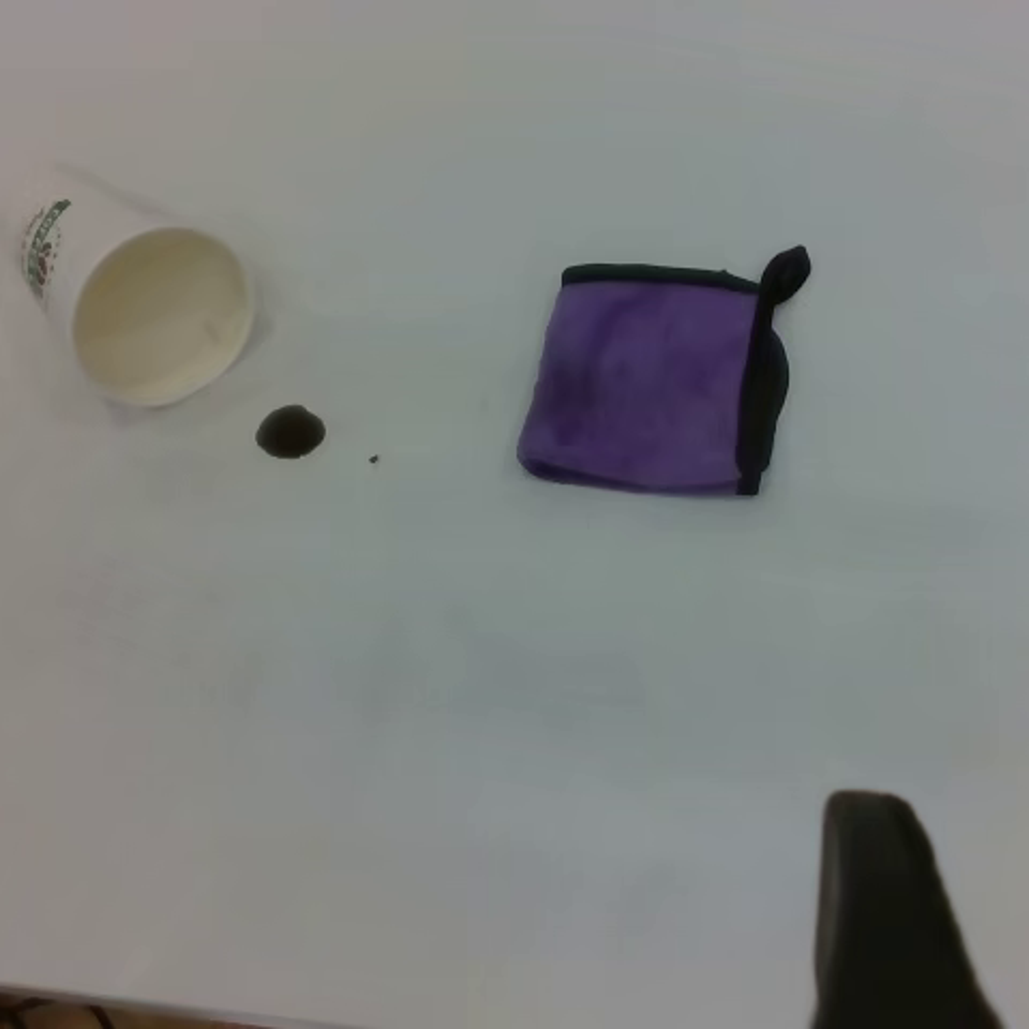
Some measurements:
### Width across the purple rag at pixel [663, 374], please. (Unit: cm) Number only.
11.4

